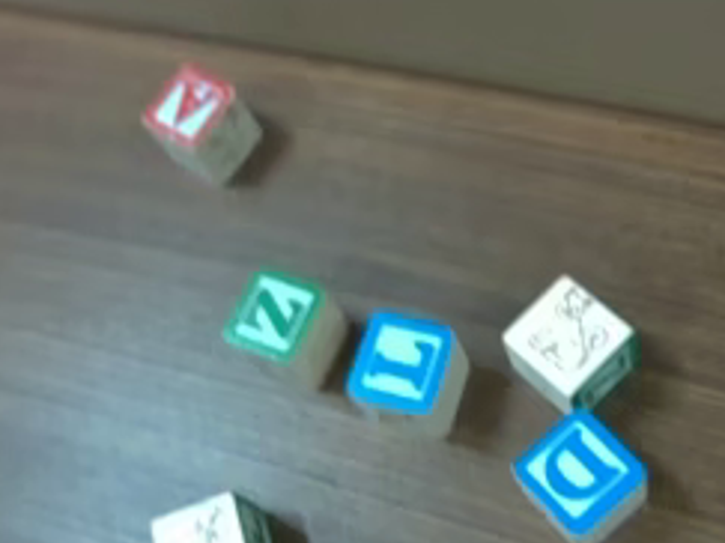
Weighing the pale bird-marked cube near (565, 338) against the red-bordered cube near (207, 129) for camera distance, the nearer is the pale bird-marked cube.
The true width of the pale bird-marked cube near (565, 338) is 0.04m.
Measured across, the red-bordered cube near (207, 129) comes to 0.04m.
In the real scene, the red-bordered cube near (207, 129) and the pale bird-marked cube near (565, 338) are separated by 0.17m, point to point.
